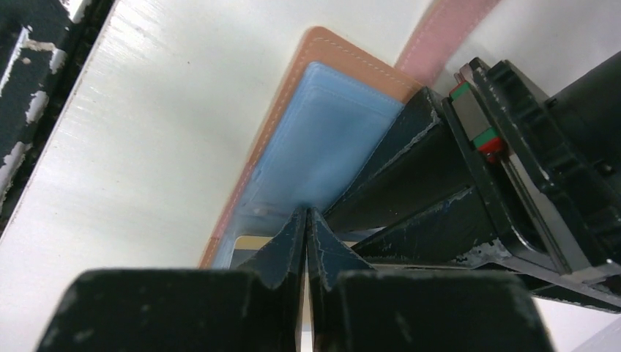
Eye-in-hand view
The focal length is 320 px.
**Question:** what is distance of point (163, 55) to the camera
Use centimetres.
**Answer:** That's 10.1 centimetres.

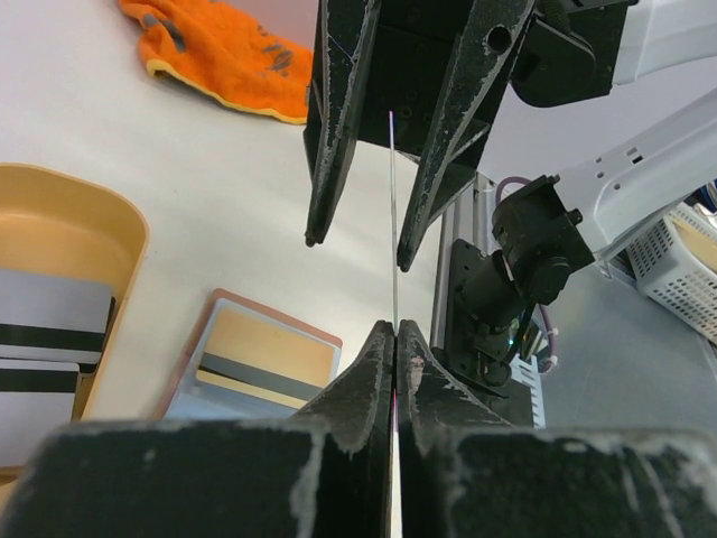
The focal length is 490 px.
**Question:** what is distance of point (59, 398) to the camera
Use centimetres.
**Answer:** That's 25.6 centimetres.

